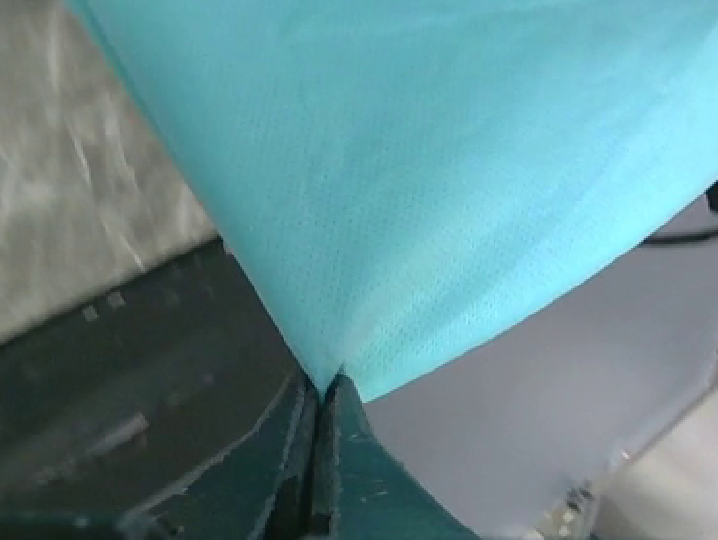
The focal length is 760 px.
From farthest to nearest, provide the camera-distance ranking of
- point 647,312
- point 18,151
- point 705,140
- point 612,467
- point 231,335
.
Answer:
point 612,467
point 647,312
point 231,335
point 18,151
point 705,140

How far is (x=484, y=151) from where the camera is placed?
0.575 ft

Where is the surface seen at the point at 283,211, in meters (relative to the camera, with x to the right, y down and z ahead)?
(-0.015, -0.012, 0.154)

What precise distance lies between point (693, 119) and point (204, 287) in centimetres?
20.1

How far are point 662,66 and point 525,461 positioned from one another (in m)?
0.517

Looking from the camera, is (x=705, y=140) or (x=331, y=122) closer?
(x=331, y=122)

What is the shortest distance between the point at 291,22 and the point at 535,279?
7.9 cm

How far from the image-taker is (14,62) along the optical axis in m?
0.233

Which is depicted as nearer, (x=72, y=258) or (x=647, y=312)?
(x=72, y=258)

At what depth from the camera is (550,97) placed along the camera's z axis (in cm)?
19.0

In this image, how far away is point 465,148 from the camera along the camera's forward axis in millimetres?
174

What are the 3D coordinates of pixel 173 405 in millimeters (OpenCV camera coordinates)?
(-84, 61, 340)

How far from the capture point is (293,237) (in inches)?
5.99

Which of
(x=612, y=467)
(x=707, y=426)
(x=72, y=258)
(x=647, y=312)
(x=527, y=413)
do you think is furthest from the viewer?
(x=707, y=426)

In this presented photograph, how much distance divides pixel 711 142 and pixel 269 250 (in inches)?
5.45

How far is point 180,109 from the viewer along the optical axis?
161 mm

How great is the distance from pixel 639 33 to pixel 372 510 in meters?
0.172

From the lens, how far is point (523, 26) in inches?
7.64

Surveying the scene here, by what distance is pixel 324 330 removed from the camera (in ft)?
0.482

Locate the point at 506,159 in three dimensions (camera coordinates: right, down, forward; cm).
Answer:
(3.4, -2.5, 17.7)

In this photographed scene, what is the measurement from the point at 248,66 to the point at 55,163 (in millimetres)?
125

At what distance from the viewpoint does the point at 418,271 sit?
158mm

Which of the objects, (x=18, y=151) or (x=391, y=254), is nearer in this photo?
(x=391, y=254)
